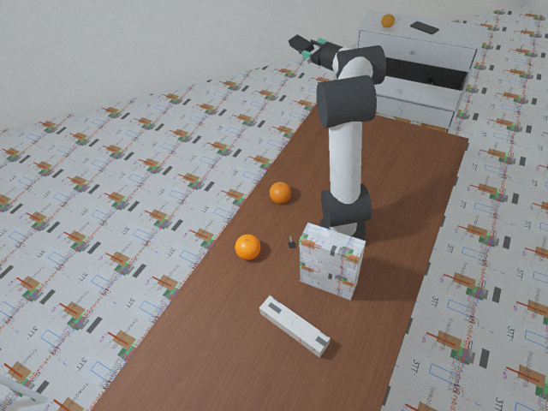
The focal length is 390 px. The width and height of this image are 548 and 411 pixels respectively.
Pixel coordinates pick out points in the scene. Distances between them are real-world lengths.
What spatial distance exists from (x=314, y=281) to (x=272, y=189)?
345 millimetres

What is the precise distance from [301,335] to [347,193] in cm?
38.5

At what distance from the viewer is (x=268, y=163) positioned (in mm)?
2685

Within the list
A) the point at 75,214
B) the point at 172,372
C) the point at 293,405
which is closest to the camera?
the point at 293,405

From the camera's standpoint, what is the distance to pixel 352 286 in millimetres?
1007

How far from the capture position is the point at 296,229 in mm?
1231

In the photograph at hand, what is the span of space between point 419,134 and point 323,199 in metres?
0.61

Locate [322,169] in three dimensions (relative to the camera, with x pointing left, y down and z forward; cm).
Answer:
(-17.4, -12.7, 139.2)

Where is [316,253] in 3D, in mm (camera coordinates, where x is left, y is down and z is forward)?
(-105, 118, 962)

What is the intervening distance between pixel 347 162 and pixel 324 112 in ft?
0.48

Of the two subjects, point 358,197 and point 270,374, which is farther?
point 358,197

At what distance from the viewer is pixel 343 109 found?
0.89 meters

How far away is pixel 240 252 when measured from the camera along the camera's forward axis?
3.705ft

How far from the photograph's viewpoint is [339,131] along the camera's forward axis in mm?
938

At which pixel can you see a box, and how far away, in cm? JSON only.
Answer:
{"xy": [300, 44], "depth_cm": 127.1}

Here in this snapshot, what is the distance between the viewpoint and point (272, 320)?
1.03 meters

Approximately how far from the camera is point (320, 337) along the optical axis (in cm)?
96.9

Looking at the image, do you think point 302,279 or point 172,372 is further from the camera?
point 302,279
